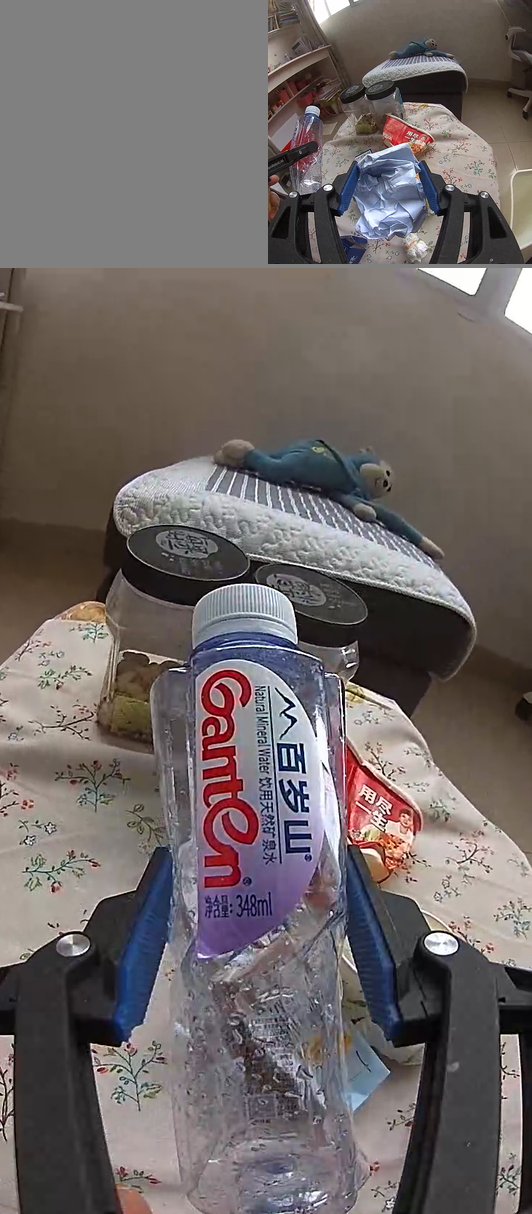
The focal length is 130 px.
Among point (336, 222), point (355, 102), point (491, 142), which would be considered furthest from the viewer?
point (491, 142)

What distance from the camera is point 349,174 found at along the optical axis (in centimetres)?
9.0

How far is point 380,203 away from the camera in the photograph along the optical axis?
94 mm

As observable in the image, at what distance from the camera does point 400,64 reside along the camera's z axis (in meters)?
0.642

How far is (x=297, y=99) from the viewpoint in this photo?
1.000m

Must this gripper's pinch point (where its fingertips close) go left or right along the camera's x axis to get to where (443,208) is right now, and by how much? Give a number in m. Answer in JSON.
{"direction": "right", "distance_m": 0.037}

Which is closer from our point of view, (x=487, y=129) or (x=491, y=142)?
(x=491, y=142)

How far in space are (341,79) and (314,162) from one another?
133.7cm

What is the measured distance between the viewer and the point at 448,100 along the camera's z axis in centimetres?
61.2

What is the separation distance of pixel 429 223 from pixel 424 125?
29.6cm

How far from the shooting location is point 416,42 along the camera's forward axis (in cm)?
72.3

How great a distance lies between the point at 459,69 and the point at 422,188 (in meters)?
0.571

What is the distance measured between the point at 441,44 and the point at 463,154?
1.040m

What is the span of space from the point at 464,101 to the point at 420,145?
82.2cm

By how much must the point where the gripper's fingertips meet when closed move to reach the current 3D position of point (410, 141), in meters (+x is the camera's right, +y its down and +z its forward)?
(0.037, -0.012, 0.203)

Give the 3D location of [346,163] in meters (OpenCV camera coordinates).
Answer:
(-0.170, 0.102, 0.367)

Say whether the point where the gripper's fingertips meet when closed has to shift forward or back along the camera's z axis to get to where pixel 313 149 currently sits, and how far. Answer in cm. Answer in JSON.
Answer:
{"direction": "forward", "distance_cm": 3.3}

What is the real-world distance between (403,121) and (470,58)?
3.544 feet

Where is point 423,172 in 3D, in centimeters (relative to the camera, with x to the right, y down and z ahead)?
(2.1, 3.5, 10.2)

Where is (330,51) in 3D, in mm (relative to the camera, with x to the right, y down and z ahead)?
(-716, -859, 981)

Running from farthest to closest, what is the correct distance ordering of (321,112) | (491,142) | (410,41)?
(321,112) > (410,41) > (491,142)

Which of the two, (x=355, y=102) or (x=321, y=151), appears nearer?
(x=321, y=151)

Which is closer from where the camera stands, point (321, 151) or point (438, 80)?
point (321, 151)

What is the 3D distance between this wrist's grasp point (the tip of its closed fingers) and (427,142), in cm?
21.1

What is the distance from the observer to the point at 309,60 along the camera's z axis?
744 mm

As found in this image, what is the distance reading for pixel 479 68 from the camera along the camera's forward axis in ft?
3.055

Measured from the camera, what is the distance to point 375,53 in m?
1.048
